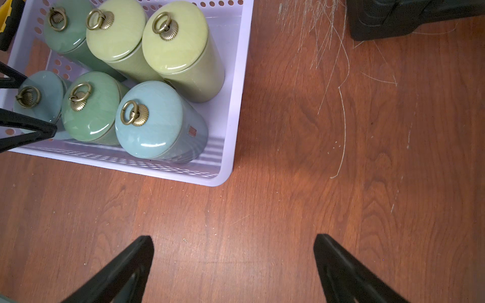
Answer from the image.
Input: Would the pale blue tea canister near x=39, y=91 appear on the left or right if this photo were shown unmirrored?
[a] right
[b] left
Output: [b]
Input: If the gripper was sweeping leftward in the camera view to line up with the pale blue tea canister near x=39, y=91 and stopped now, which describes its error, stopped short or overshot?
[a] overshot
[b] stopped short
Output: [b]
